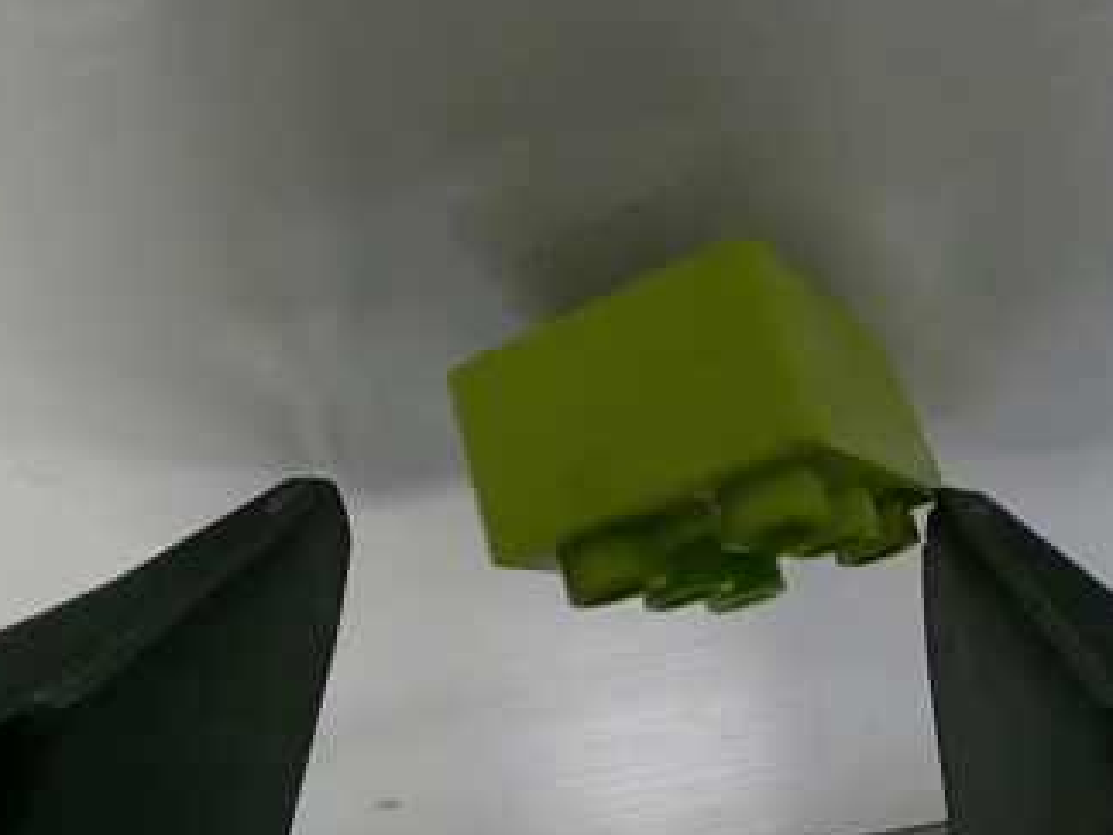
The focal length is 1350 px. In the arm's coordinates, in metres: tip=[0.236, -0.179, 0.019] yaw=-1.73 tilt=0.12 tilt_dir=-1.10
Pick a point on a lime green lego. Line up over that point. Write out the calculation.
Lime green lego: at (709, 427)
Spot straight below the gripper: (606, 445)
Error right in the picture: about 0.009 m
Error up in the picture: about 0.028 m
Picture right, in the arm's axes = (cos(yaw), sin(yaw)) = (cos(-1.73), sin(-1.73)) = (-0.159, -0.987)
Picture up, in the arm's axes = (-sin(yaw), cos(yaw)) = (0.987, -0.159)
Move = error right * picture right + error up * picture up = 0.009 * (-0.159, -0.987) + 0.028 * (0.987, -0.159) = (0.026, -0.013) m
New position = tip + move = (0.236, -0.179) + (0.026, -0.013) = (0.262, -0.192) m
Distance to move = sqrt(0.026^2 + (-0.013)^2) = 0.029 m
Lined up already (within 0.02 m)? 0.029 >= 0.02, so no
